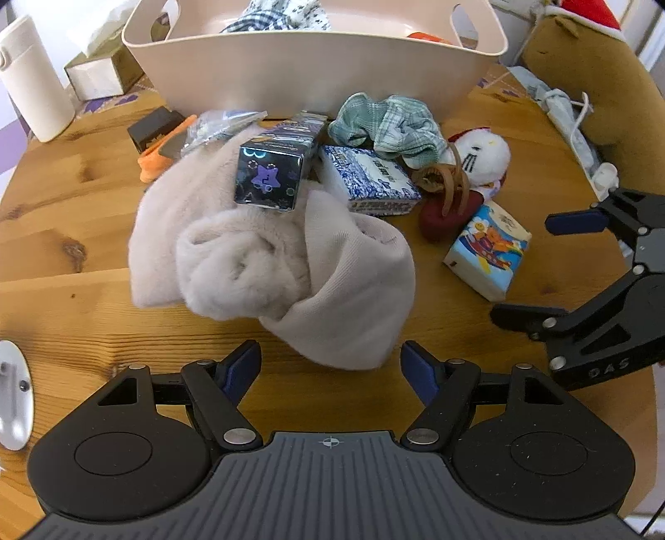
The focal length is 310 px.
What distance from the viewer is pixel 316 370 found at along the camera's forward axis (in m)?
0.174

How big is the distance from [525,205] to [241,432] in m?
0.282

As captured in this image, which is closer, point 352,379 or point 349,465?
point 349,465

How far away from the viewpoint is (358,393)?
169mm

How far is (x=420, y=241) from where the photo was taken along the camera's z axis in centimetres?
21.1

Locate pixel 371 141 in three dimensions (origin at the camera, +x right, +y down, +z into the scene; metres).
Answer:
(0.032, -0.097, 0.214)

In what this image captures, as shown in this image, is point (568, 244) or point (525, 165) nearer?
point (568, 244)

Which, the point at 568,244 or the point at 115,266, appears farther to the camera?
the point at 568,244

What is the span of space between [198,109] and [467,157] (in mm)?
221

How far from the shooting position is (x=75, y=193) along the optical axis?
22.0 cm

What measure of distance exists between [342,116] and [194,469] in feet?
0.720

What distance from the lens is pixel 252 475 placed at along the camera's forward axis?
0.160 ft

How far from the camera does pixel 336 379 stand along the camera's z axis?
17.2cm

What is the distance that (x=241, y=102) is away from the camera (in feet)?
0.721

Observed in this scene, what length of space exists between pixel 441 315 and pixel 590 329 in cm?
9.8

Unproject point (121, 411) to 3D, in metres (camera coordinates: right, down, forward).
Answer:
(-0.053, 0.035, 0.061)

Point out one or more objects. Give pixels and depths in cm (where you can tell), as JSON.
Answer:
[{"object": "beige cloth", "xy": [283, 266]}, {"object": "cluttered wooden table", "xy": [62, 299], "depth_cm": 18.0}]

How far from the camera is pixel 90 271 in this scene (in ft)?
0.626
